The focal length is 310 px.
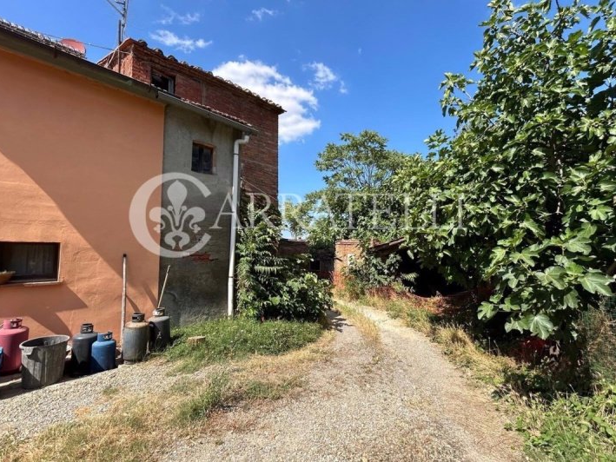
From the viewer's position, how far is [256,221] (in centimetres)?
816

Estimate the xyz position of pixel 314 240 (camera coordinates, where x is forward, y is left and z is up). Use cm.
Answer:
(1728, -36, -55)

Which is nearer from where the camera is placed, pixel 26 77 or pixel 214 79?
pixel 26 77

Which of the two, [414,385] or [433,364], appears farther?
[433,364]

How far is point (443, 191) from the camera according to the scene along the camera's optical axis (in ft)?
19.6

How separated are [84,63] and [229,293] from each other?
17.8 ft

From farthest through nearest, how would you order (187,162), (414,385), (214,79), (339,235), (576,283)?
(339,235) → (214,79) → (187,162) → (414,385) → (576,283)

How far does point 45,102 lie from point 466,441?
8.03 metres

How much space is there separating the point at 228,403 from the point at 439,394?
3.12 m

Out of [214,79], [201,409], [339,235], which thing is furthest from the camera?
[339,235]

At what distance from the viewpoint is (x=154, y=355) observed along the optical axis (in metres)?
5.66

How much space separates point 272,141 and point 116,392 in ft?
33.7

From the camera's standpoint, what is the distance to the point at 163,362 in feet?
17.8

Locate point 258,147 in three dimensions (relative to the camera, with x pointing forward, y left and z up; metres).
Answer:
(12.09, 1.93, 3.25)

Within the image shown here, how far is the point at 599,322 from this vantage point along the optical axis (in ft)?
13.2

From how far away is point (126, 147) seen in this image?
20.5 ft

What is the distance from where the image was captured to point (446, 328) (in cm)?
770

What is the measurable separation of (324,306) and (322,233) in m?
8.87

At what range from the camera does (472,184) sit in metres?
5.24

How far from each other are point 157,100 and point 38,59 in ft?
6.43

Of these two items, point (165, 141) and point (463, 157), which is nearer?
point (463, 157)

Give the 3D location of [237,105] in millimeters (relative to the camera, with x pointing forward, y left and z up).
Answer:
(11834, 2685, 4767)

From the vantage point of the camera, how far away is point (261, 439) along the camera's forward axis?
11.2 feet
